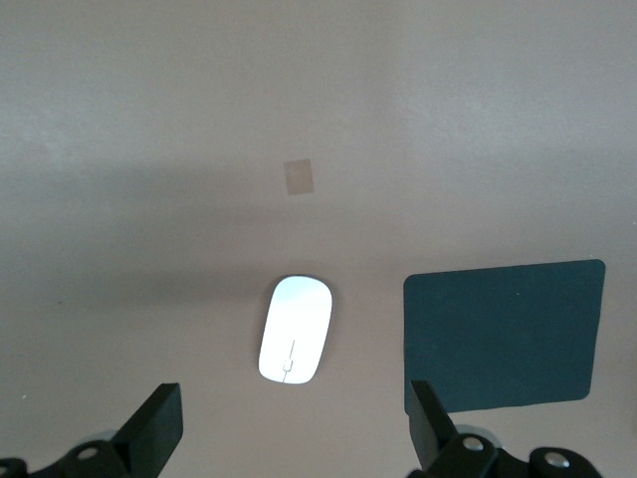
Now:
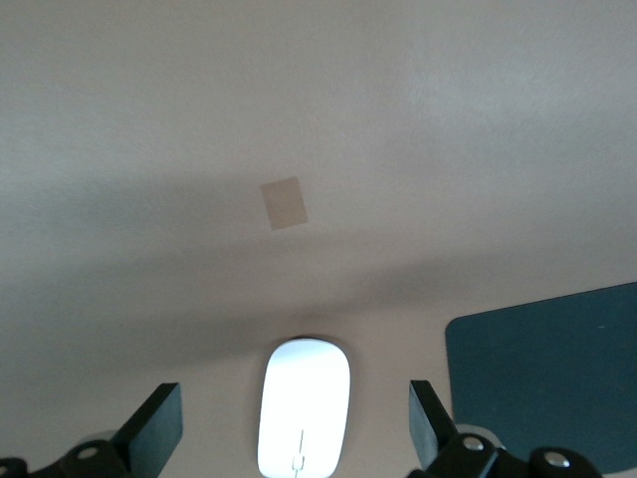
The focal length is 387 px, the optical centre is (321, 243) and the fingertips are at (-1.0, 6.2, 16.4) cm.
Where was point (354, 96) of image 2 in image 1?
[355, 107]
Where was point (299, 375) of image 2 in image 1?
[294, 301]
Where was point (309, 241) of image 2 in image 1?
[313, 207]
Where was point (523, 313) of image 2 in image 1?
[461, 277]
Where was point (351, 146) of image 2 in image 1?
[350, 142]
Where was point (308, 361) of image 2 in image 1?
[301, 292]
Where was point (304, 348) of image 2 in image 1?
[299, 281]
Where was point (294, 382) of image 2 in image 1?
[290, 306]
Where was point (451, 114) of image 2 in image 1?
[422, 127]
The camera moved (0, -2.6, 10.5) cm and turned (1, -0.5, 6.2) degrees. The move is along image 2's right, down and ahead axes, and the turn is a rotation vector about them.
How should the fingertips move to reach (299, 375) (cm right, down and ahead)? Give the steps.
Match in image 1: (294, 301)
Lens distortion: small
Corrected for the turn = (294, 301) rotated by (-1, 0.5, -6.2) degrees = (304, 310)
Disparity in y = 310 - 375 = -65 px
Pixels from centre = 310 - 243 = 67 px
Depth = (focal length * move down - pixels from centre * move ahead) / disparity = (387 * (-2.6) - 67 * 10.5) / (-65) = (-1006.2 - 703.5) / (-65) = -1709.7 / (-65) = 26.3 cm
Right of the camera = (x - centre x) * depth / focal length = (299 - 321) * 26.3 / 387 = -1.5 cm
Down from the camera = (y - centre y) * depth / focal length = (375 - 243) * 26.3 / 387 = 9.0 cm
Offset = (right, down, depth) - fingertips = (-1.5, 9.0, 26.3) - (-1.0, 6.2, 16.4) = (-0.5, 2.8, 9.9) cm
Between the fingers? no
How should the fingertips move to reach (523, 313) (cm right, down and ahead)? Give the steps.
Match in image 1: (461, 277)
Lens distortion: small
Corrected for the turn = (461, 277) rotated by (-1, 0.5, -6.2) degrees = (468, 268)
Disparity in x = 468 - 523 = -55 px
Pixels from centre = 468 - 321 = 147 px
Depth = (focal length * move right - pixels from centre * move ahead) / disparity = (387 * 0 - 147 * 10.5) / (-55) = (0 - 1543.5) / (-55) = -1543.5 / (-55) = 28.1 cm
Right of the camera = (x - centre x) * depth / focal length = (523 - 321) * 28.1 / 387 = 14.7 cm
Down from the camera = (y - centre y) * depth / focal length = (313 - 243) * 28.1 / 387 = 5.1 cm
Offset = (right, down, depth) - fingertips = (14.7, 5.1, 28.1) - (-1.0, 6.2, 16.4) = (15.7, -1.1, 11.7) cm
Between the fingers? no
